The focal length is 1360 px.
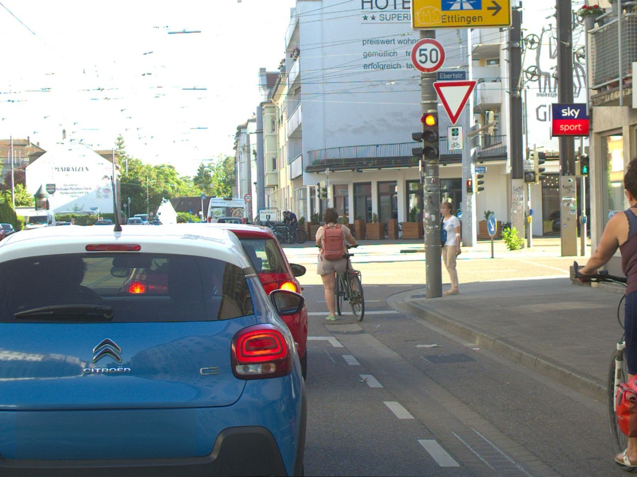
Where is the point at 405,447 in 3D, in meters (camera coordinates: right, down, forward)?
(0.58, 1.39, 9.14)

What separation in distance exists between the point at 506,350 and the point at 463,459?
20.5 ft

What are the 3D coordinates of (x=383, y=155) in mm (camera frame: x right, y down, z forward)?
(3543, -4504, 74079)

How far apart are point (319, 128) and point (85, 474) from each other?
68.9 metres

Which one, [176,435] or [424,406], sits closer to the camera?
[176,435]

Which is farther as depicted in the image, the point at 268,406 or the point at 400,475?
the point at 400,475

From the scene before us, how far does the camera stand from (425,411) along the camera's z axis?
1088 centimetres

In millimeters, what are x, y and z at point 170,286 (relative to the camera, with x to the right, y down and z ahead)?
(-618, 199, 5692)

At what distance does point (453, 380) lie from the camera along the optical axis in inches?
503

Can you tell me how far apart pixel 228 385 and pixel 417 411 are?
17.8 ft

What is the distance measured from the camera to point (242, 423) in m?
5.62

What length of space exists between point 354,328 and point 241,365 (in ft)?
44.5

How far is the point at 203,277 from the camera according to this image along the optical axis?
577cm

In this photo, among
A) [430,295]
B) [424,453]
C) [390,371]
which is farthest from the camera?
[430,295]

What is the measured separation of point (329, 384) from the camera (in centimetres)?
1247

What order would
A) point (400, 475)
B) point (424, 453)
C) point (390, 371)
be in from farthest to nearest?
point (390, 371) > point (424, 453) > point (400, 475)

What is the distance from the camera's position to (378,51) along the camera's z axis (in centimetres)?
7396

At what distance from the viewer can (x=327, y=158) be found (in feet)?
243

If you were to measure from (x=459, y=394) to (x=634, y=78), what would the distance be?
8731 millimetres

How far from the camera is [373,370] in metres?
13.8

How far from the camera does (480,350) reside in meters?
15.4

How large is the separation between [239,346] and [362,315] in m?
15.3

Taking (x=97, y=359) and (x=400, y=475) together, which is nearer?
(x=97, y=359)
